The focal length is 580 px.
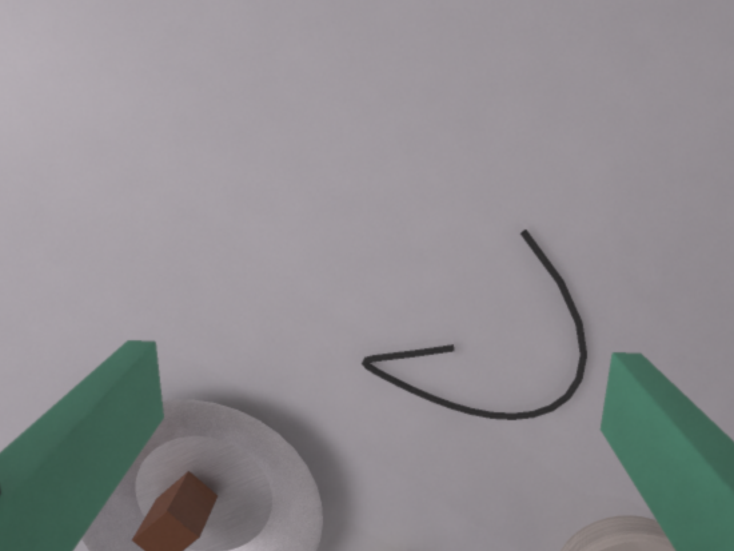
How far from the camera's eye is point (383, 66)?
306mm

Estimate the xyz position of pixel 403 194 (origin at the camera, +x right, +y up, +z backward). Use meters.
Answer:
(0.021, 0.046, -0.326)

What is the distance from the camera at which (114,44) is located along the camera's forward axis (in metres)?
0.310

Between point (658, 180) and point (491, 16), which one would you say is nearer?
point (491, 16)

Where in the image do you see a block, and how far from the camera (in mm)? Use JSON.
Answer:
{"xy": [175, 519], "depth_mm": 347}

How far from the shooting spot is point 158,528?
350 millimetres

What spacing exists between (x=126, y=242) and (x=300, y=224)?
104 mm

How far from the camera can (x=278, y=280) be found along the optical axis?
13.58 inches

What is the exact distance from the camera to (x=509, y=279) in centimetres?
33.8

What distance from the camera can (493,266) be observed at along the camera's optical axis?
0.336 m

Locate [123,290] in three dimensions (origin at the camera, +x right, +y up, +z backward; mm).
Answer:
(-146, -9, -352)

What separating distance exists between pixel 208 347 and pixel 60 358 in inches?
3.74

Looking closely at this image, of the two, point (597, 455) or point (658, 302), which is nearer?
point (658, 302)

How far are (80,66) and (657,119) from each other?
30.9 cm

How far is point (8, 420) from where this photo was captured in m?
0.383

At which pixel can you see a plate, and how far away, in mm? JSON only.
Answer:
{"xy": [244, 516], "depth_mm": 392}

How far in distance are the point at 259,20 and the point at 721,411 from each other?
353 millimetres

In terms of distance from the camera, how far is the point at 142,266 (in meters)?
0.346

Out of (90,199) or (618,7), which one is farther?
(90,199)
